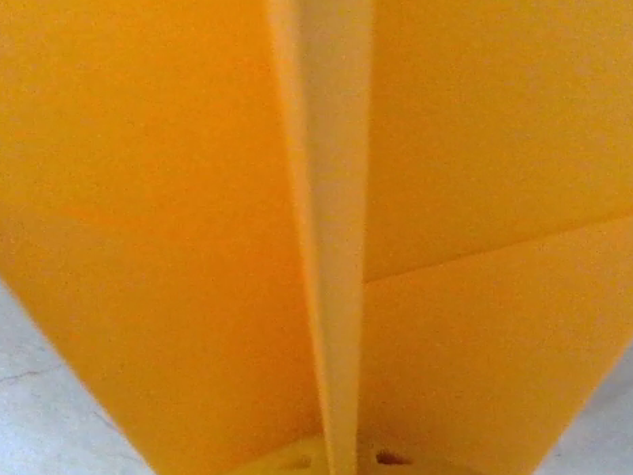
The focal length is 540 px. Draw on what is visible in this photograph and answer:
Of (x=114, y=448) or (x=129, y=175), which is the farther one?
(x=114, y=448)

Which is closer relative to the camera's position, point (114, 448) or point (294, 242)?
point (294, 242)

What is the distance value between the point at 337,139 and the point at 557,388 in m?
0.057

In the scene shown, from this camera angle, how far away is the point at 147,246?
9.1cm

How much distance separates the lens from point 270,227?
88 millimetres

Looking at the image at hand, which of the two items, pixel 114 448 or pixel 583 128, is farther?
pixel 114 448

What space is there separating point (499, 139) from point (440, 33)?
18mm

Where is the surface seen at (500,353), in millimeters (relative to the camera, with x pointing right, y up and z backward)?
(31, -20, -88)

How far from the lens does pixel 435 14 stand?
0.079m

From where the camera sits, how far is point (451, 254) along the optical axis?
0.279 ft

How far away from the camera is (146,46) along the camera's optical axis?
0.282 feet

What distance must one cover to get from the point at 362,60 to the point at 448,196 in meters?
0.025

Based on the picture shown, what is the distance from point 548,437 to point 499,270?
33 mm

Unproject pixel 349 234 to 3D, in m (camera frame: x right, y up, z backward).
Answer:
(0.005, 0.000, -0.086)

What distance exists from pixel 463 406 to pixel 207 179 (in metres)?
0.058

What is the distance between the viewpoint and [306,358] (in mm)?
91

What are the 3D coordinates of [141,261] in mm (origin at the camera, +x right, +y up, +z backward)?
(-30, -4, -92)

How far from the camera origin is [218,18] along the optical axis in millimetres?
84

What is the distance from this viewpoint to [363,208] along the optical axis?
8.6cm

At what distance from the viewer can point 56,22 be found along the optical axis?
0.086m

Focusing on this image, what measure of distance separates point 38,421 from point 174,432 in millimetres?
34
